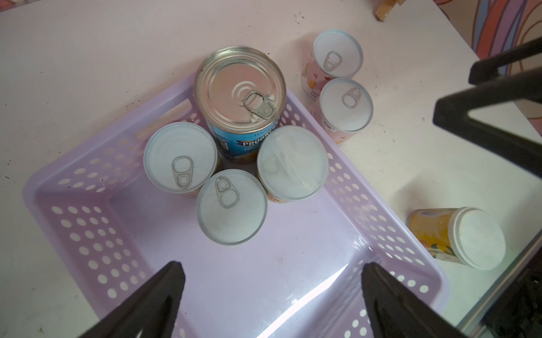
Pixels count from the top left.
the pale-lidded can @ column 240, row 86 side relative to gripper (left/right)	left
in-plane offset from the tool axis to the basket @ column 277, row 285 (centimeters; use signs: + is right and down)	+0.8, +15.2
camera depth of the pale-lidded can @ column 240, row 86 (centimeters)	18.1
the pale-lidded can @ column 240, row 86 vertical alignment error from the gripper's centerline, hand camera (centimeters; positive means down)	-7.0
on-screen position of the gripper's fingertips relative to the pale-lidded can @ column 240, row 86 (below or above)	below
